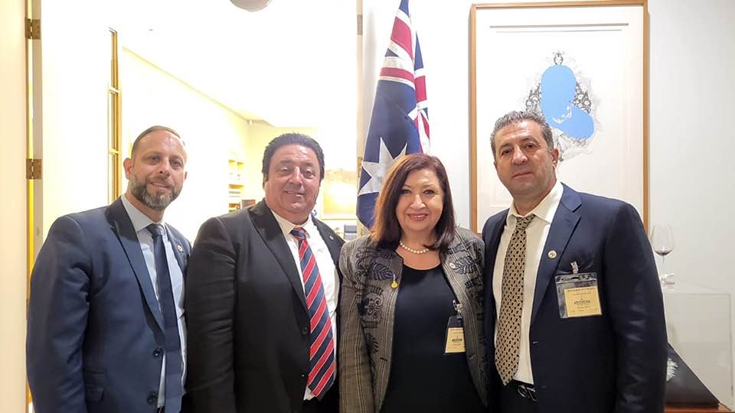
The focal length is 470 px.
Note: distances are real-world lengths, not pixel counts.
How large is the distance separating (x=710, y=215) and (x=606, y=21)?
1.14 metres

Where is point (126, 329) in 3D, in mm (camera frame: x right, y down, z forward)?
(-788, 402, 1546)

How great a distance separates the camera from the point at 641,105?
7.99ft

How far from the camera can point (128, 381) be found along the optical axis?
1.54 m

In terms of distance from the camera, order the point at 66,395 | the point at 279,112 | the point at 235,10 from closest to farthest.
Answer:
the point at 66,395, the point at 235,10, the point at 279,112

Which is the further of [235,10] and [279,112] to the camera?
[279,112]

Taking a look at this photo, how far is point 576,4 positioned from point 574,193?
1.31m

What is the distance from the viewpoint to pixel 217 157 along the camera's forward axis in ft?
24.5

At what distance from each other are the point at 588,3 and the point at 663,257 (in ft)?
4.50

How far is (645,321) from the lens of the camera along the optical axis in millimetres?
1470

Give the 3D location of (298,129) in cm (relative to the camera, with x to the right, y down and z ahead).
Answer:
(-137, -152, 934)

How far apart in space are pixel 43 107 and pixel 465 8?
7.77 ft

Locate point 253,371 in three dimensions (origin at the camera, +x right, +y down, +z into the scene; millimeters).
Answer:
(-406, 589, 1686)

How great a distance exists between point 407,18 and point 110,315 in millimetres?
1885

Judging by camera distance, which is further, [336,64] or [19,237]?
[336,64]

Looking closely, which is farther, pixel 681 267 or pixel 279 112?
pixel 279 112

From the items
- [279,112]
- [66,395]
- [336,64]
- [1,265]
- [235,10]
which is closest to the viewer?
[66,395]

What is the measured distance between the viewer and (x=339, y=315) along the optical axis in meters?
1.83

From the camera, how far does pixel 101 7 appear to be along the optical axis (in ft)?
10.4

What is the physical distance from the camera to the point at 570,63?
247cm

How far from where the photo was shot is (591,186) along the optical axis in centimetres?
246

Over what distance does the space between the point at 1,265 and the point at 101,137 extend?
1.04m

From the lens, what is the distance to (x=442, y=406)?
5.42 feet
